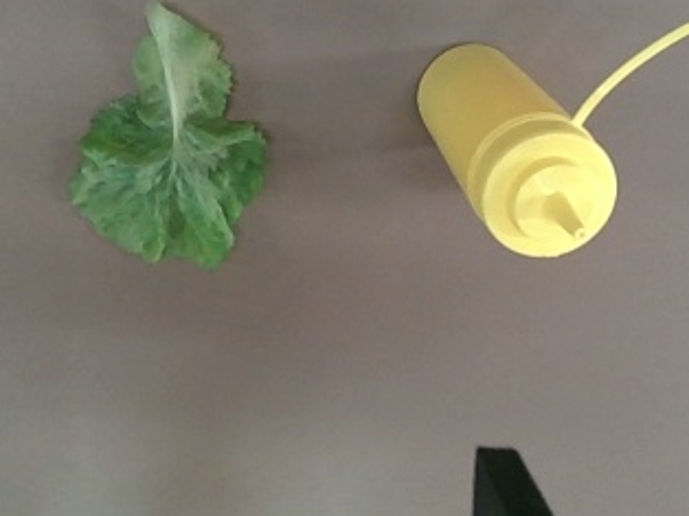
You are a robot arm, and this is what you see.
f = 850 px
- Planning a pinch grasp on the leaf: how wide is it?
a: 20.8 cm b: 10.9 cm
- b
- I want to know how far the leaf is from the camera.
a: 184.2 cm b: 53.0 cm c: 98.8 cm
- b
- Range to the yellow bottle?
a: 37.4 cm b: 23.0 cm
- a
